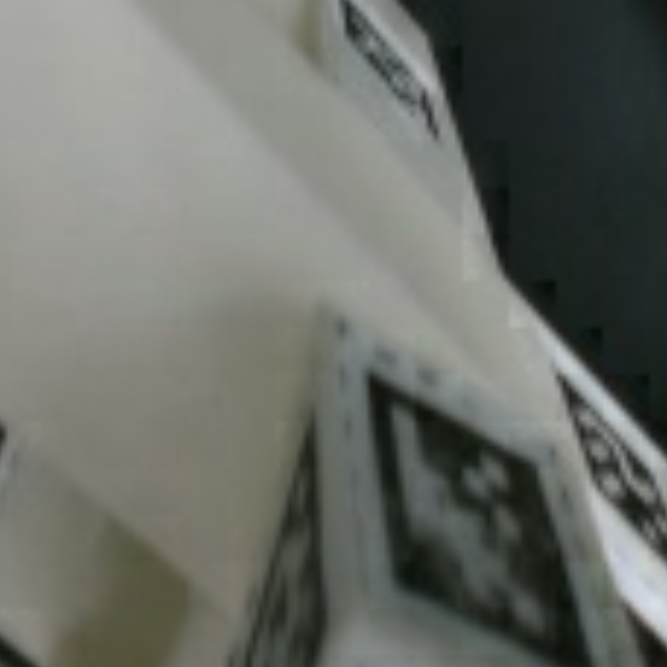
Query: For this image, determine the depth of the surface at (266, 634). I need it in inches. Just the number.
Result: 3.5
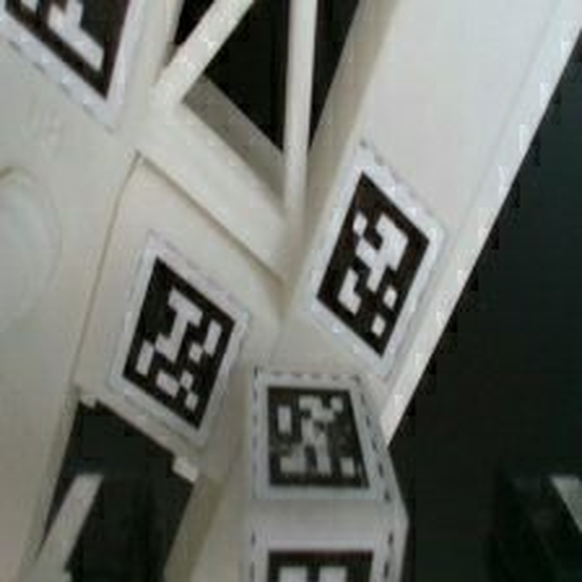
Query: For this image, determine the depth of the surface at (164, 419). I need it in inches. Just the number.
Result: 3.8
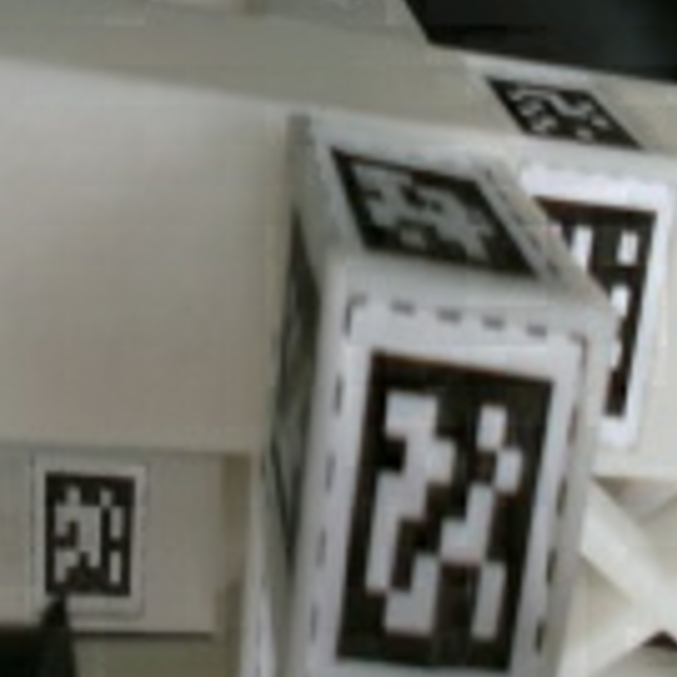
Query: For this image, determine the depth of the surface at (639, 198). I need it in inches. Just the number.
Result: 4.5
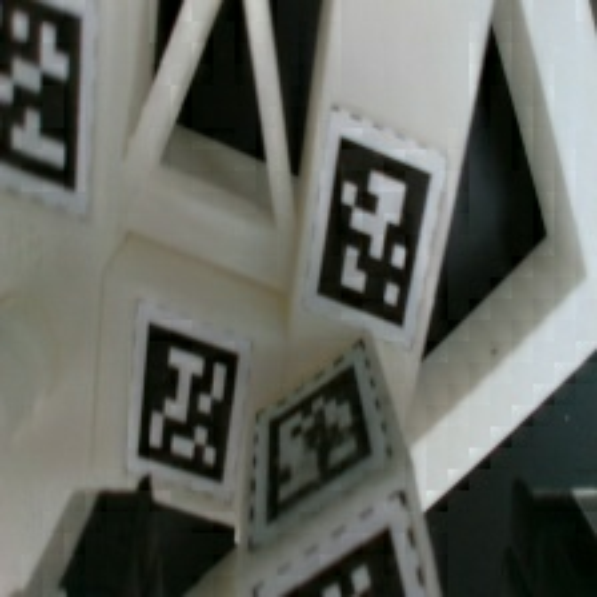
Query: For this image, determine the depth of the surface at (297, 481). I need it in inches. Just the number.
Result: 3.0
